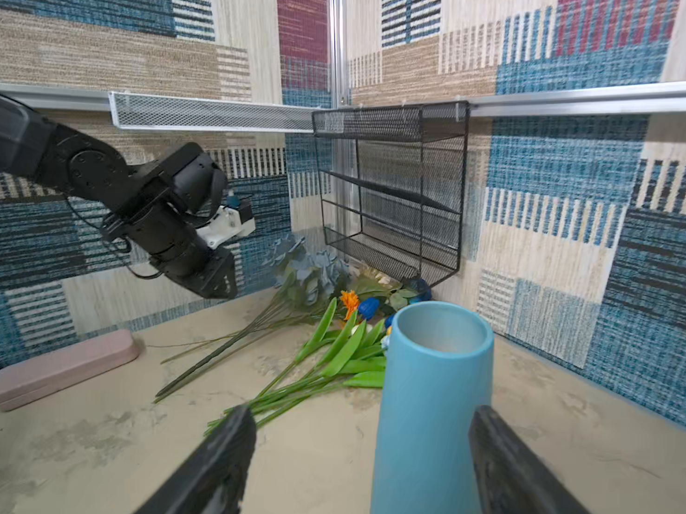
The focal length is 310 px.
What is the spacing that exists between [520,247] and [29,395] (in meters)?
0.793

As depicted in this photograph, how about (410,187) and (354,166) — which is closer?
(410,187)

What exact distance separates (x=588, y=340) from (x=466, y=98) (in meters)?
0.426

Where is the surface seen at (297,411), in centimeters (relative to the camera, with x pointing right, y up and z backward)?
(-6.0, -19.8, -44.0)

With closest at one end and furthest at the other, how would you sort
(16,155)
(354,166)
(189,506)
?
1. (189,506)
2. (16,155)
3. (354,166)

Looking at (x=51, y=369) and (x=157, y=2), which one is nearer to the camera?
(x=51, y=369)

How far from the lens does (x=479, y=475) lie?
0.289 ft

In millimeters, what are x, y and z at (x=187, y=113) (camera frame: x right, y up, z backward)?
(-293, 256, -610)

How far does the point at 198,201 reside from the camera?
1.299 ft

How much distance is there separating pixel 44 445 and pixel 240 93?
0.638 metres

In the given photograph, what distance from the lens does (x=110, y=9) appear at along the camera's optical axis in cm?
54.6

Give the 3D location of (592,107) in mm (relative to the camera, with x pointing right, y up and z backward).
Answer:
(320, 179, -375)

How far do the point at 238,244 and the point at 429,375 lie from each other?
2.200 ft

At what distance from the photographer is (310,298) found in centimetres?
63.4

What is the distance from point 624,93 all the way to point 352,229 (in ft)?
2.118

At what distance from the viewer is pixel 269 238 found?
82.8 centimetres

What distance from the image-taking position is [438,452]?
0.692ft

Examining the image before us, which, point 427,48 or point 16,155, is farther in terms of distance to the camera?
point 427,48

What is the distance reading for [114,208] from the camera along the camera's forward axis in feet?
1.111

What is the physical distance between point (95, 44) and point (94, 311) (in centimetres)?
45.4

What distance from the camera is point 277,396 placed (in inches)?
17.83

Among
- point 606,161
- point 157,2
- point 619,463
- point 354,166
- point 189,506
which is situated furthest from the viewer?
point 354,166

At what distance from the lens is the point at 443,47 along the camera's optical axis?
1.857ft
